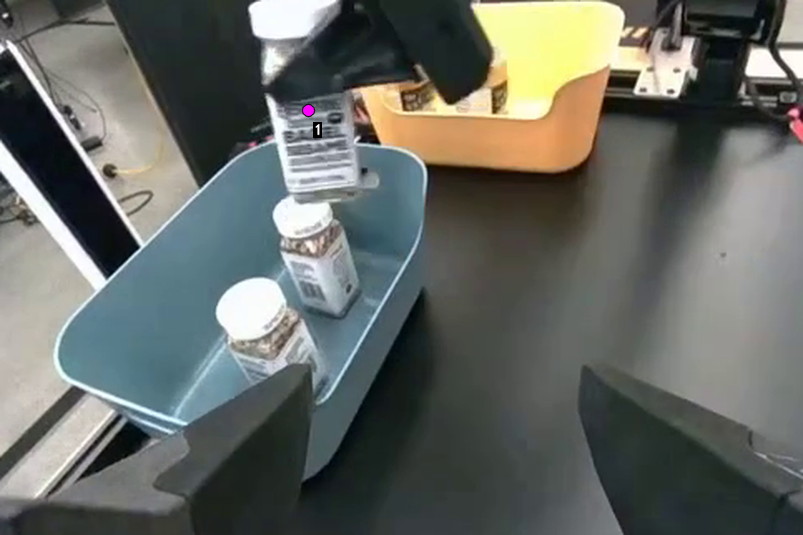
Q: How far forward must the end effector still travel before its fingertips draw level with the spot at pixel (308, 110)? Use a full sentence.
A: In the pointing direction, the distance still to close between the jaws and the spot at pixel (308, 110) is 0.200 m.
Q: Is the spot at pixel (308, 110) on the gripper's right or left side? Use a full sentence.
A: To reach the spot at pixel (308, 110), the hand has to go left.
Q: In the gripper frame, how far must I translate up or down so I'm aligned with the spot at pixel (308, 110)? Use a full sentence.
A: In the wrist view, the vertical jog that puts the tool tip in line with the spot at pixel (308, 110) is 0.048 m up.
